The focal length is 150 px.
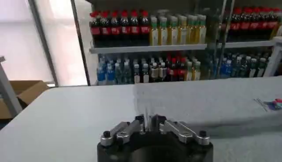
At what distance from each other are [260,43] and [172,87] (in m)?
1.141

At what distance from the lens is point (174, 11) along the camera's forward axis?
132.8 centimetres

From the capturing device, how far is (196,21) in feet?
3.471

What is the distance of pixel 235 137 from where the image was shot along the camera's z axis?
22.9 cm

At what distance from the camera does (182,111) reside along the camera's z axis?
0.291m

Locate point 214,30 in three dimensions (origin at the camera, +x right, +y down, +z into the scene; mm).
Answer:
(514, -371, 1023)

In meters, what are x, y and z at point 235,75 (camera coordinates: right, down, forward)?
(0.818, -0.064, 1.249)

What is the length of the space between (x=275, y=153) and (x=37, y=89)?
1.968m

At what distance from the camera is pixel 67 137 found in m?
0.237

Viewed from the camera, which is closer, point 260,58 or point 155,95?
point 155,95

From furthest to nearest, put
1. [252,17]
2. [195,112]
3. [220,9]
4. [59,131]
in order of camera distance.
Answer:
[252,17], [220,9], [195,112], [59,131]

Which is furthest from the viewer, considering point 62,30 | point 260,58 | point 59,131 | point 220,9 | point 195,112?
point 62,30

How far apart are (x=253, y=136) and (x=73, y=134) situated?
0.294 metres

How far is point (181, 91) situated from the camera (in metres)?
0.362

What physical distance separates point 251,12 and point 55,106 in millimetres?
1397

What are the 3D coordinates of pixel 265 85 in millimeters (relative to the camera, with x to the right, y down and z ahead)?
(327, 6, 379)

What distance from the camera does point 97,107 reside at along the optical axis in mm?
311

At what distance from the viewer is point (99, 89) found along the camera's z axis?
1.239 feet

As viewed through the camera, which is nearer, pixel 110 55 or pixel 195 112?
pixel 195 112

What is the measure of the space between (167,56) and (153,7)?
0.453 m

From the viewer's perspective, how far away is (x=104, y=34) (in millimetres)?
1055

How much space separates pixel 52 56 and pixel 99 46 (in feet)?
3.147

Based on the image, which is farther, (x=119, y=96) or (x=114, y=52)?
(x=114, y=52)
